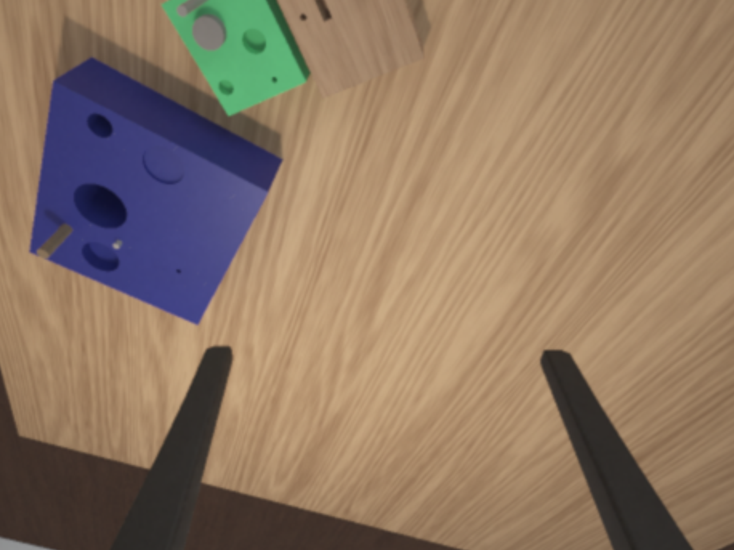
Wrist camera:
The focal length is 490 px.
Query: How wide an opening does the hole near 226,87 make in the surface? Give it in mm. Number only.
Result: 12
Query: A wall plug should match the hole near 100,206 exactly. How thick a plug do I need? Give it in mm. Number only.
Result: 49
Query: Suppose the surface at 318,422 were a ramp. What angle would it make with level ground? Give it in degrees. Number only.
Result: 0
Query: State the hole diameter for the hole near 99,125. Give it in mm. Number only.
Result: 21
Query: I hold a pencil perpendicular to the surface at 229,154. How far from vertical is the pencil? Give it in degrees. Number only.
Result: 90
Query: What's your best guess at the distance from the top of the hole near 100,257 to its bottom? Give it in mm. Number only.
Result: 14
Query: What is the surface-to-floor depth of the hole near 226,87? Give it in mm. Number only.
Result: 7
